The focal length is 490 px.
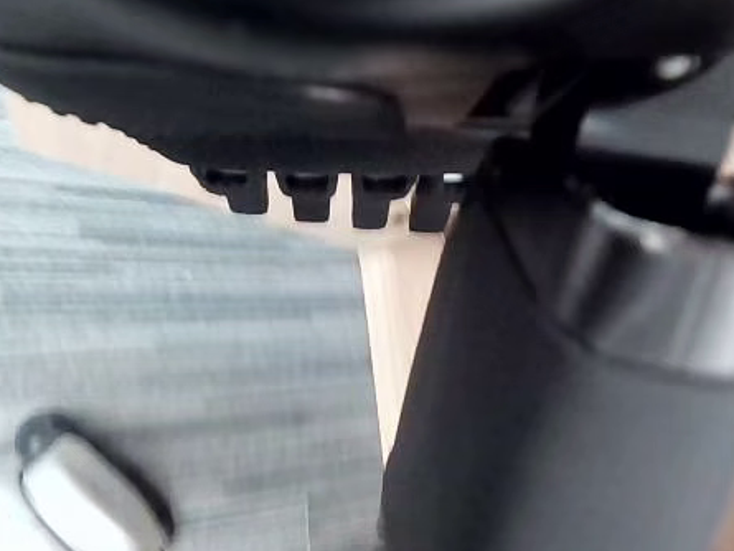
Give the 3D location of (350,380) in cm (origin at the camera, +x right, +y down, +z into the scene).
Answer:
(-2.4, 14.7, 69.0)

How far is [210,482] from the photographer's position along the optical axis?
0.57 m

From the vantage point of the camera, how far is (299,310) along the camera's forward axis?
0.67 m

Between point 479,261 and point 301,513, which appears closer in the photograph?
point 479,261

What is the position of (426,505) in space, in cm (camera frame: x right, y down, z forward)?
(0.7, 2.7, 5.8)

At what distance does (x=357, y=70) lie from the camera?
0.05 m

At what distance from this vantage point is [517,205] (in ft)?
0.17

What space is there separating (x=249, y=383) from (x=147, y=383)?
121mm

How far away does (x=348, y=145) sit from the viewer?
63 millimetres

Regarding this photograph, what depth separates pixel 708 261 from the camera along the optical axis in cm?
4.1

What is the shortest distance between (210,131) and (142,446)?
1.888 feet

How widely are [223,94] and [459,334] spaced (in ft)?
0.12

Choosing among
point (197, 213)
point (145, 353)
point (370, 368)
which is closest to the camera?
point (145, 353)

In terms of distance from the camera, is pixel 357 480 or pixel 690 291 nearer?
pixel 690 291

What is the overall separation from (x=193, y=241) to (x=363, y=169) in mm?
592

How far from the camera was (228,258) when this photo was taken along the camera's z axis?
63.7 centimetres

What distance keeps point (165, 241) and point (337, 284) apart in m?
0.24

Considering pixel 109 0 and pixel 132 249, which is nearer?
pixel 109 0

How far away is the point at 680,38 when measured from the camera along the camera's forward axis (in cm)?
4.4

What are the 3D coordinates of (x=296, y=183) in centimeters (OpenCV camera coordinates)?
(-1.5, -2.0, 10.3)

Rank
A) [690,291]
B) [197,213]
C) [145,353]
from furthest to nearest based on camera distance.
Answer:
1. [197,213]
2. [145,353]
3. [690,291]

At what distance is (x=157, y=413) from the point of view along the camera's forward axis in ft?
1.83

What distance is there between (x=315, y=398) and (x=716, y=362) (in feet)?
2.11
